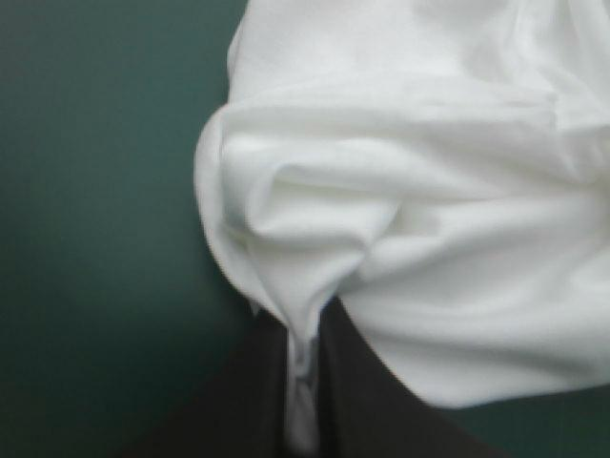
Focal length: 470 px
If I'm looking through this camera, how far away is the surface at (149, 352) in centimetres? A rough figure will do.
12
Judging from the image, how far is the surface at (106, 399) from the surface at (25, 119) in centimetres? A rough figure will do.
8
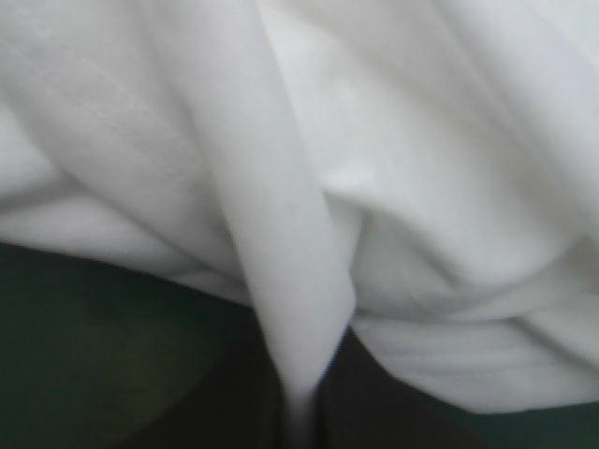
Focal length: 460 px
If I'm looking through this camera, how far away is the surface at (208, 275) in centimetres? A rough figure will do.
11
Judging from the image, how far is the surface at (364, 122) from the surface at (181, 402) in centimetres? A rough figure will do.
6
